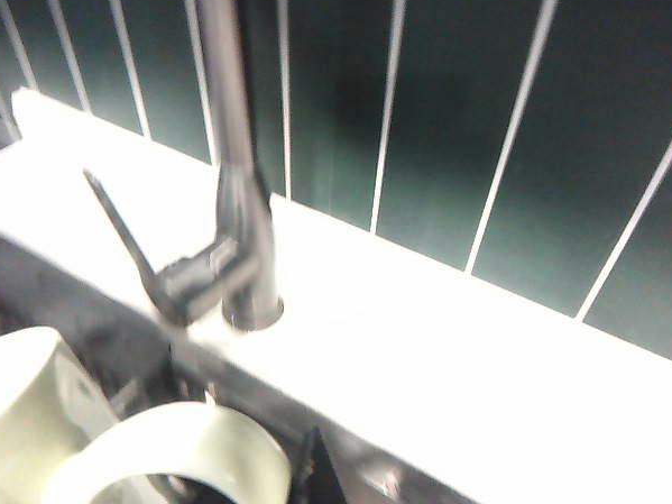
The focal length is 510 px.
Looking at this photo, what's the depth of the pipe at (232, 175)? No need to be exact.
310 millimeters
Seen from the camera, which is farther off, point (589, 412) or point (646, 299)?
point (589, 412)
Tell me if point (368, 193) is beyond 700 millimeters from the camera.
no
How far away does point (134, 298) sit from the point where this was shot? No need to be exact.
405 millimeters
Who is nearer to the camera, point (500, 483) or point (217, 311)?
point (500, 483)
